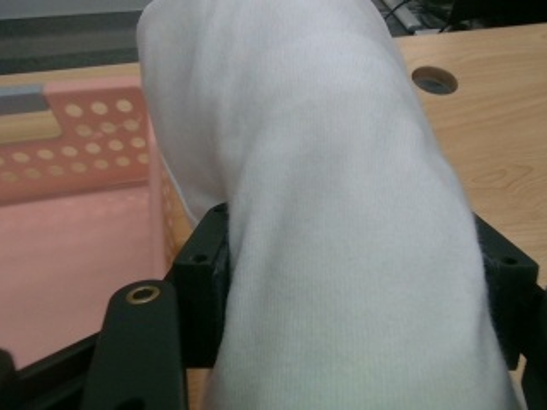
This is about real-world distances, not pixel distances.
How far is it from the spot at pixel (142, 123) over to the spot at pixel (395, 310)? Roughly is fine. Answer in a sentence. The vector from the spot at pixel (142, 123) to the spot at pixel (395, 310) has a length of 24 centimeters.
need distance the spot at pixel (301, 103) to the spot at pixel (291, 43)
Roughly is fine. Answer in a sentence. The spot at pixel (301, 103) and the spot at pixel (291, 43) sit about 2 centimeters from each other.
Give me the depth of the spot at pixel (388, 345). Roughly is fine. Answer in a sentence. The spot at pixel (388, 345) appears at a camera distance of 5 centimeters.
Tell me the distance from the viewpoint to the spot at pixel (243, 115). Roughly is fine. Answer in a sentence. From the lens, the spot at pixel (243, 115) is about 8 centimeters away.
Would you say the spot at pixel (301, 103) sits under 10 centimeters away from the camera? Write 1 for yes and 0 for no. 1
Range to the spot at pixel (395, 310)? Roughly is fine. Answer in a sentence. The estimated depth of the spot at pixel (395, 310) from the camera is 5 centimeters.
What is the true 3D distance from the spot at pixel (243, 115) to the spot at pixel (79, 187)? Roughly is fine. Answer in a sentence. The real-world distance between the spot at pixel (243, 115) and the spot at pixel (79, 187) is approximately 25 centimeters.
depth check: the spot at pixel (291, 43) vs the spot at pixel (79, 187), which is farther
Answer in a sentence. Looking at the spot at pixel (291, 43) and the spot at pixel (79, 187), the one further back is the spot at pixel (79, 187).
